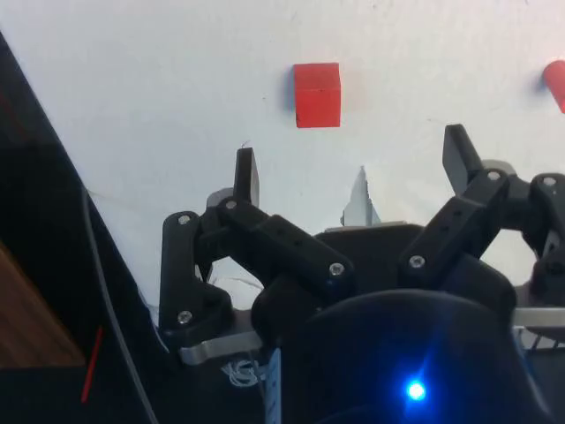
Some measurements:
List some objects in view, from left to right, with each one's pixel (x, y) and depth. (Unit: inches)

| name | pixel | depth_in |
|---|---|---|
| brown wooden board | [31, 336] | 66.2 |
| red stick | [88, 380] | 69.7 |
| white string bundle | [244, 373] | 42.2 |
| red cube | [317, 87] | 21.9 |

